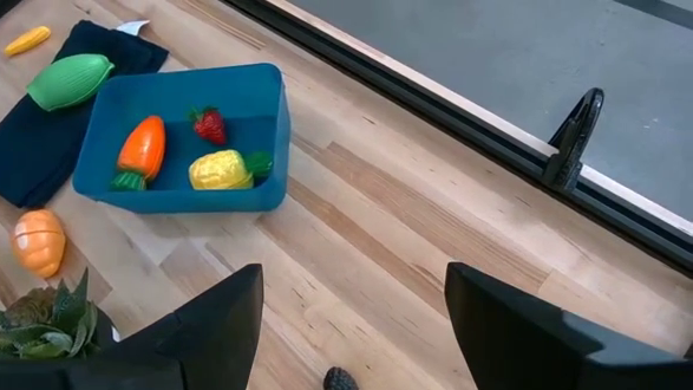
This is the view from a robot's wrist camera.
In the left-right direction, the yellow lemon is displaced from the claw by 10.0 cm left.
In the left-right direction, the blue tupperware is displaced from the claw by 13.8 cm left.
In the left-right direction, the small strawberry is displaced from the claw by 12.6 cm left.
In the left-right direction, the carrot is displaced from the claw by 19.0 cm left.
From the fingertips, the distance to the dark berry comes to 21.1 cm.
Looking through the camera, the yellow lemon is about 33.7 cm away.
Along the gripper's pointing direction, the blue tupperware lies ahead of the fingertips by 21.5 cm.
